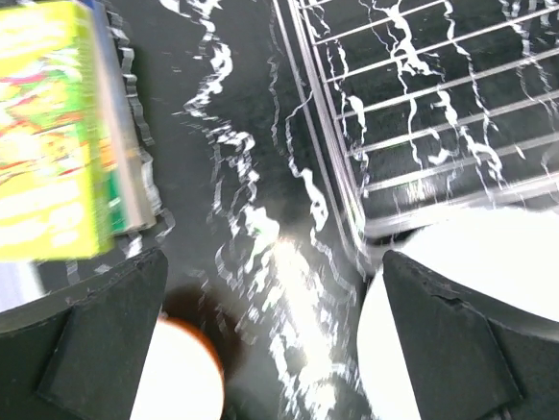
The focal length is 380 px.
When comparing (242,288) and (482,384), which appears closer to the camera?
(482,384)

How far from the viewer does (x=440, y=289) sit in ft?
0.327

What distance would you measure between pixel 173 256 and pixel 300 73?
20.0cm

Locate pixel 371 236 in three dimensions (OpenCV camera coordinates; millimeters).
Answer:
(78, 23, 321)

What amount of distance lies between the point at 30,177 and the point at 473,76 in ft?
1.199

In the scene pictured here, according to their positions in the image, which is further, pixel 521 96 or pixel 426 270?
pixel 521 96

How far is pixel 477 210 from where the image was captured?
303 mm

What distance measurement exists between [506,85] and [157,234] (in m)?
0.325

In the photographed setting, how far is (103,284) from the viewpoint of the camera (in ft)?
0.322

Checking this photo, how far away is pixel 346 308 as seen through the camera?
1.082ft

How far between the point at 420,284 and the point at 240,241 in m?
0.239

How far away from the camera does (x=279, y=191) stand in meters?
0.329

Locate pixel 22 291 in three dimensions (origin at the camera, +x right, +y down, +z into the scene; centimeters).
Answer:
(-26.0, 8.3, 37.7)

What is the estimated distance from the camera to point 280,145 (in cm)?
32.5

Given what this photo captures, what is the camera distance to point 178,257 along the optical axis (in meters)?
0.348

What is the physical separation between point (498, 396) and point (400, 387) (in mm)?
247

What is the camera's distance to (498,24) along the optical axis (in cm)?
29.1

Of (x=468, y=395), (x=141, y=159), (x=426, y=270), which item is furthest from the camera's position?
(x=141, y=159)

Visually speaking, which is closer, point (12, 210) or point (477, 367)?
point (477, 367)

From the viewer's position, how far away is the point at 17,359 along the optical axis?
0.063 metres

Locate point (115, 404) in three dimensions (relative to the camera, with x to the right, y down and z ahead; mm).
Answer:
(-45, 53, 103)

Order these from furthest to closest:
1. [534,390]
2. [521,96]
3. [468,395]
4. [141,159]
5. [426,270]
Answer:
[141,159]
[521,96]
[426,270]
[468,395]
[534,390]

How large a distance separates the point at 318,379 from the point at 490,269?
0.580ft
